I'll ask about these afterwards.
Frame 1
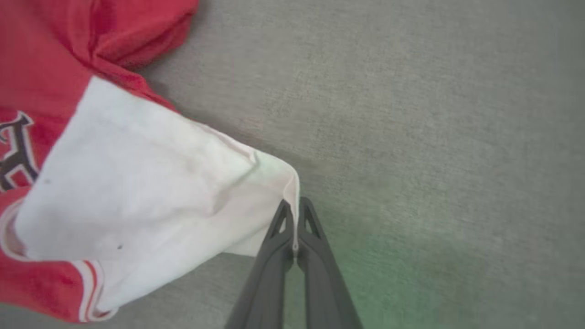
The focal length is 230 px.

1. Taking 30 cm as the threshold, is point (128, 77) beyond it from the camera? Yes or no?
No.
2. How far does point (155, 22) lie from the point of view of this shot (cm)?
17.3 cm.
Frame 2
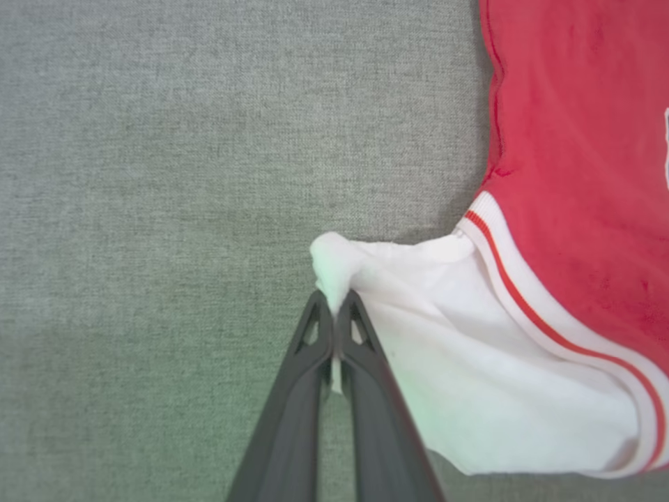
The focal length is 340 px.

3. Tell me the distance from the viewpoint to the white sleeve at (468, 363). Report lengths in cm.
11.4 cm.
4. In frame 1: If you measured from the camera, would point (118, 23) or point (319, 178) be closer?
Point (319, 178).
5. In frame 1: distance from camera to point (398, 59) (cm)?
16.8 cm.
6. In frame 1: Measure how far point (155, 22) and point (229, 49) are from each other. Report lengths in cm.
5.9 cm.
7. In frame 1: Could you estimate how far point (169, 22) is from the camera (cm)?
17.7 cm.
